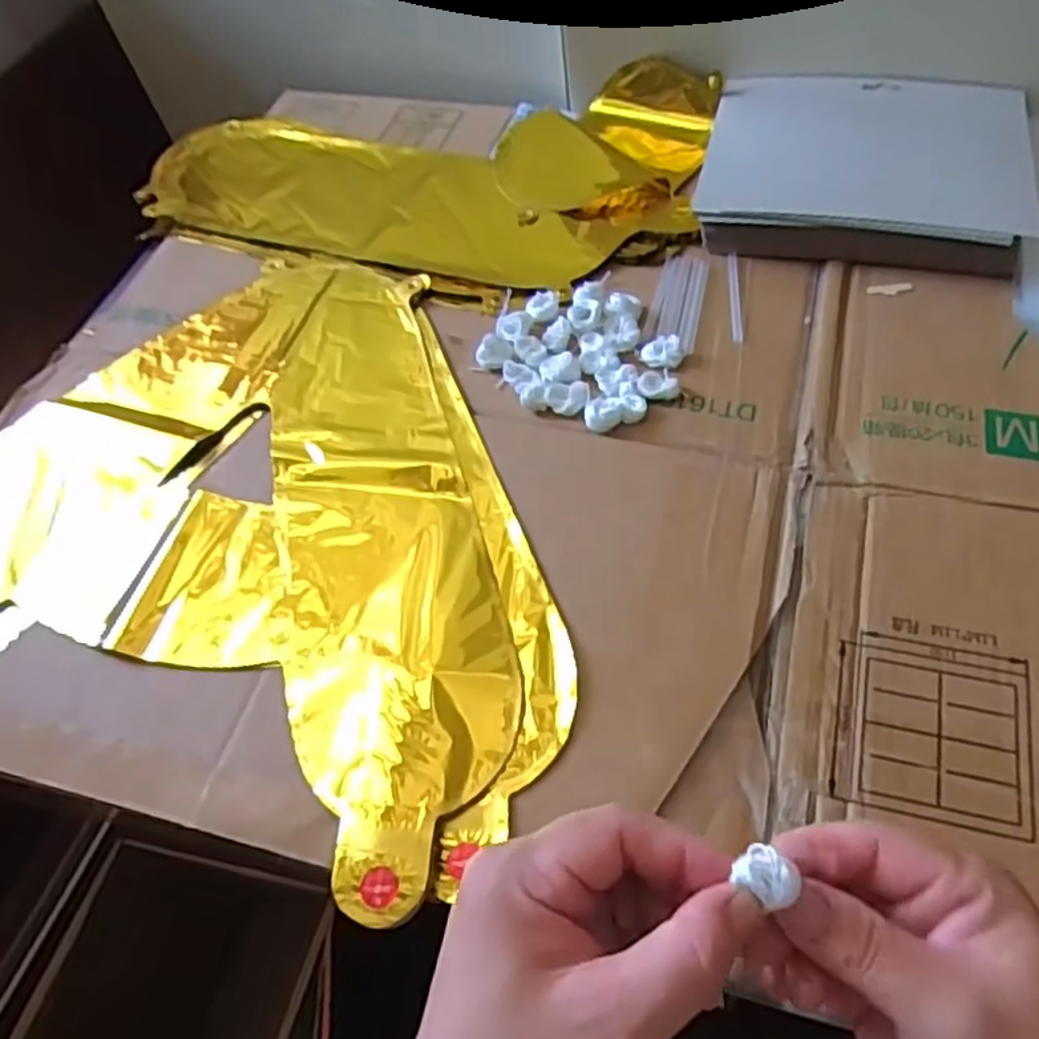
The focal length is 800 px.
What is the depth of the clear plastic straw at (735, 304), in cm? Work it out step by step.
Opposite edges: (731, 253), (738, 344)
True size: about 5.8 cm
Size in the image = sqrt((738 - 731)^2 + (344 - 253)^2) = 91 px
Distance from the camera = focal length * true size / size in the image = 800 * 5.8 / 91 = 51.0 cm
